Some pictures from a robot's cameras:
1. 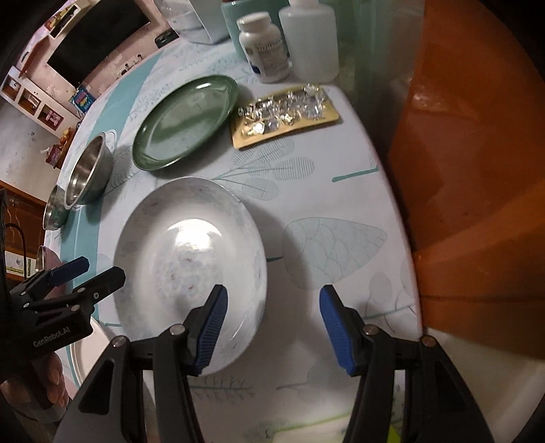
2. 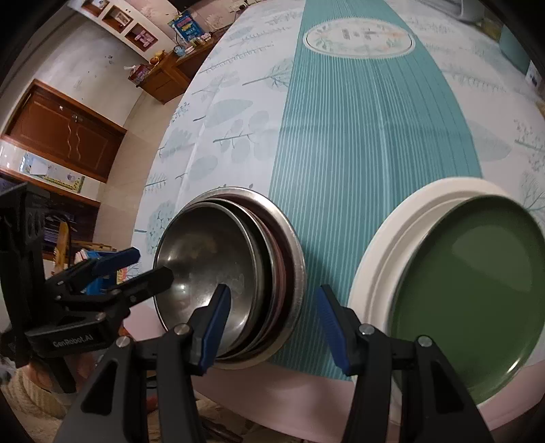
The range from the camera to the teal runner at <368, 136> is 18.2 cm.
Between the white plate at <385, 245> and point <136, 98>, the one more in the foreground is the white plate at <385, 245>.
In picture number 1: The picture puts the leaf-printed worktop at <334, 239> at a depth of 16.3 cm.
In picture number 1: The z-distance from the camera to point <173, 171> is 22.6 cm.
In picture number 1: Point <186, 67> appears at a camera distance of 31.2 cm.
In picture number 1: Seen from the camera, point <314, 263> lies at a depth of 16.3 cm.
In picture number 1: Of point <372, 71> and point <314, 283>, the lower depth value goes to point <314, 283>.
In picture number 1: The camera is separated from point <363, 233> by 15.8 cm.
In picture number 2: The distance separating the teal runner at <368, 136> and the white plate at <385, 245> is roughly 11.8 cm.
